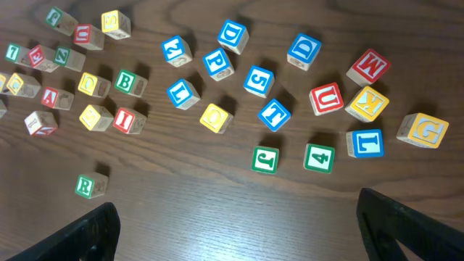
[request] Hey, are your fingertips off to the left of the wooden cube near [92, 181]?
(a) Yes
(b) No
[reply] b
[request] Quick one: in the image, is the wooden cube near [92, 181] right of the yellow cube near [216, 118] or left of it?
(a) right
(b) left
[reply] b
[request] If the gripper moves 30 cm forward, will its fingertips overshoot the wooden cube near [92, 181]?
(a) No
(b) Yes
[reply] b
